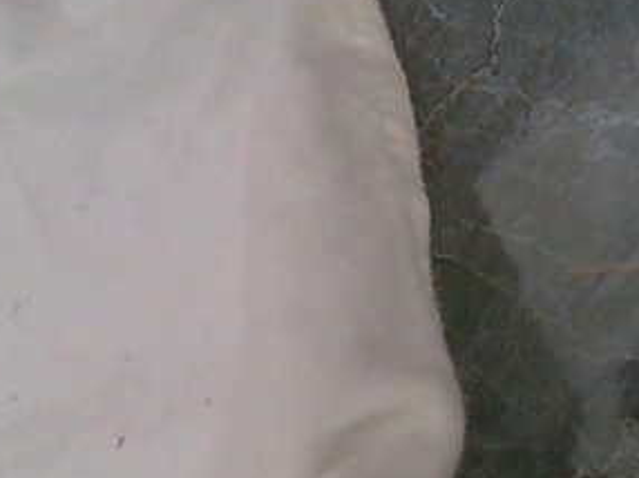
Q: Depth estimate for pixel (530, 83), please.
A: I'd estimate 6.4 in.
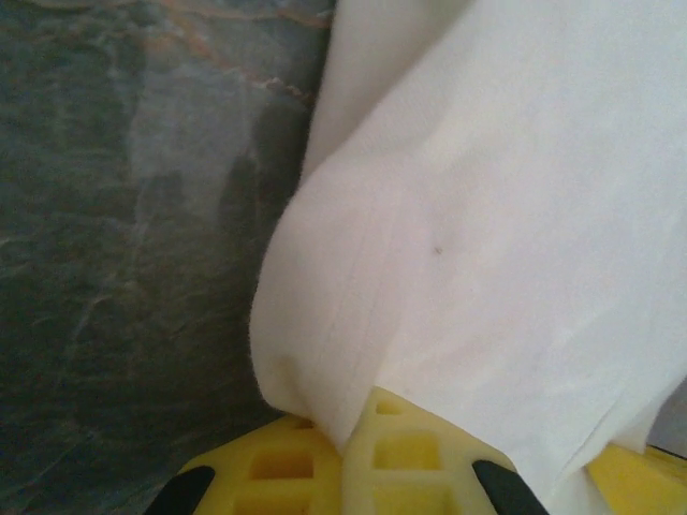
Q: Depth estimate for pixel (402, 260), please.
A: I'd estimate 3.5 in.
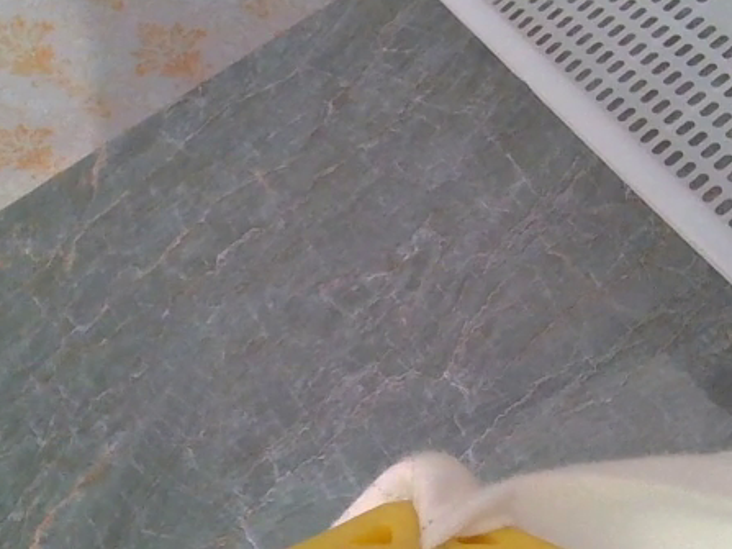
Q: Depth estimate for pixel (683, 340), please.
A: I'd estimate 11.8 in.
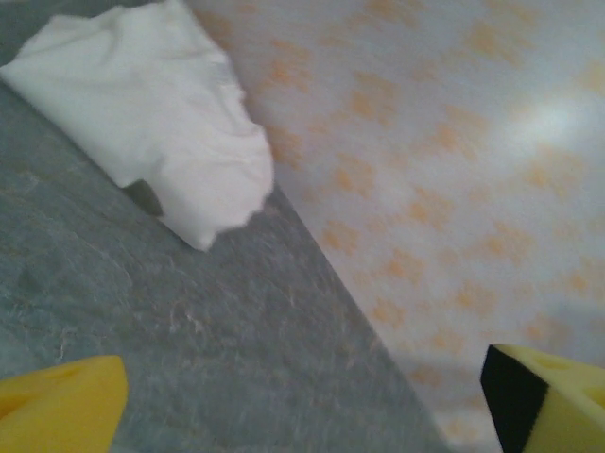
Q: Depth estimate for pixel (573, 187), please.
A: I'd estimate 14.1 in.
